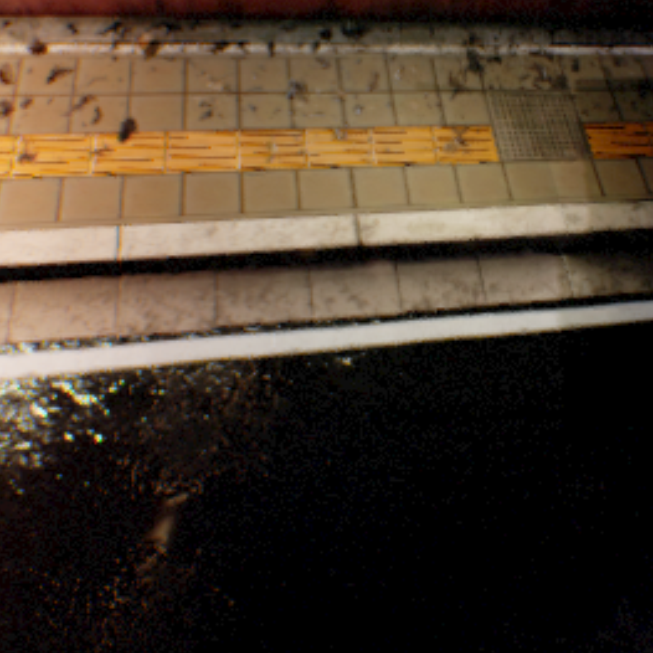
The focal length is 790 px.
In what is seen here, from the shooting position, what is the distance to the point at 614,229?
198 inches

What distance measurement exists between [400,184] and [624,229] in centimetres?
153

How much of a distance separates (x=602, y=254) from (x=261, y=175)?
2326mm

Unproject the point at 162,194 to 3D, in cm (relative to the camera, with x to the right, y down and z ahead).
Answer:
(-97, -85, 507)

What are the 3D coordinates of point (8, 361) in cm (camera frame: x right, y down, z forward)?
(-167, 13, 481)

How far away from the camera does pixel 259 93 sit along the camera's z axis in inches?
215

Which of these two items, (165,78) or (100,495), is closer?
(100,495)

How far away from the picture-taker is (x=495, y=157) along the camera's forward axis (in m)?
5.26

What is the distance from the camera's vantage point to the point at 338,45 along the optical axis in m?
5.70

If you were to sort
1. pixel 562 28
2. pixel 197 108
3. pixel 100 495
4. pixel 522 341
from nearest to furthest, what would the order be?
pixel 100 495
pixel 522 341
pixel 197 108
pixel 562 28

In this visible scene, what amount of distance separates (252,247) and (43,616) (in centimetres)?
208

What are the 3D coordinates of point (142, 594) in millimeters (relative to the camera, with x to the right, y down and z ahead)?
(-824, 1227, 4288)

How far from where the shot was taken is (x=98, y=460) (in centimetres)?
457

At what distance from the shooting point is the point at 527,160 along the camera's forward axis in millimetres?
5277

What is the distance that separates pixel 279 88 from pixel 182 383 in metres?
2.13

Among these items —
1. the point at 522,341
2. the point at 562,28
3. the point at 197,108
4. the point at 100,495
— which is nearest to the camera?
the point at 100,495

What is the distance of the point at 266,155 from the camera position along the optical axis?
521cm

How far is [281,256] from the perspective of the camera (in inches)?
196

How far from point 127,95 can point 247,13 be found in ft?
3.45

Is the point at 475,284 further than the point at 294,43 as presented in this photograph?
No

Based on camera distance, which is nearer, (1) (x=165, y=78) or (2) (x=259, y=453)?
(2) (x=259, y=453)

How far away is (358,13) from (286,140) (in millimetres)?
1266

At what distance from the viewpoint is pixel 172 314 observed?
16.2 feet
